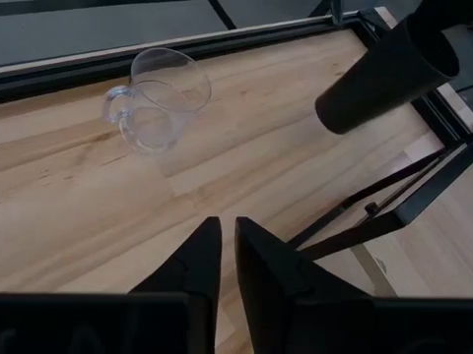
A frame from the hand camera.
Tapping the black cup on its left edge sends it which way, away from the centre or toward the centre of the image?
1) away from the centre
2) toward the centre
1)

In a horizontally flipped print of this photo, which half, left or right, should you tell a friend to check for the black cup?
1) right
2) left
2)

